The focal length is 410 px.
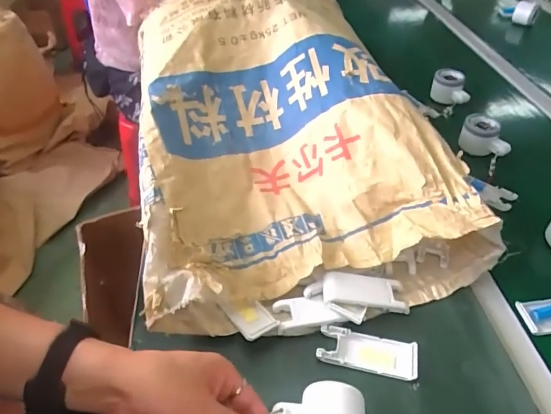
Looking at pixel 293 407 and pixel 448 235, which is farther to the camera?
pixel 448 235

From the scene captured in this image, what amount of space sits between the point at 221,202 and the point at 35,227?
1578 millimetres

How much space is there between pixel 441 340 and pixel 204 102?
47.8cm

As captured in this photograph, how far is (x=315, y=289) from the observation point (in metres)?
0.504

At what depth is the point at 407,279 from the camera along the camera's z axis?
1.745 feet

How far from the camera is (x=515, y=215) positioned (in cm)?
63.9

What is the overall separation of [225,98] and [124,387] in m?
0.467

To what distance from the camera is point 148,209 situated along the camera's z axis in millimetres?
497

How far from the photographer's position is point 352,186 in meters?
0.541

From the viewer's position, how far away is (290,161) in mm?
615

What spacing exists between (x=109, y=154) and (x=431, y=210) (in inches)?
78.65

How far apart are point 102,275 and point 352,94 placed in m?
0.789

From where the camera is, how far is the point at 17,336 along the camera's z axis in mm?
367

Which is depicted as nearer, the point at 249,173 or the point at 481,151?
the point at 249,173

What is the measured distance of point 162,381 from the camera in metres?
0.343

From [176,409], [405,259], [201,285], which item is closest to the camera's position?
[176,409]

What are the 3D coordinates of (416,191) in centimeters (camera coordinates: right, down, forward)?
(17.4, -2.0, 50.4)

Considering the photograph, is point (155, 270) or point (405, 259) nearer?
point (155, 270)

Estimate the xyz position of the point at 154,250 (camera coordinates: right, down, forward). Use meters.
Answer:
(-0.133, 0.047, 0.470)

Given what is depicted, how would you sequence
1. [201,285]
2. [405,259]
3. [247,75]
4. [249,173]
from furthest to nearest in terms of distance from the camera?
[247,75] > [249,173] > [405,259] > [201,285]

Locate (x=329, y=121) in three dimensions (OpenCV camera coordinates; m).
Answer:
(0.076, -0.120, 0.570)

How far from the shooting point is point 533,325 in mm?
484

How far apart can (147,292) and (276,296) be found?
147 mm
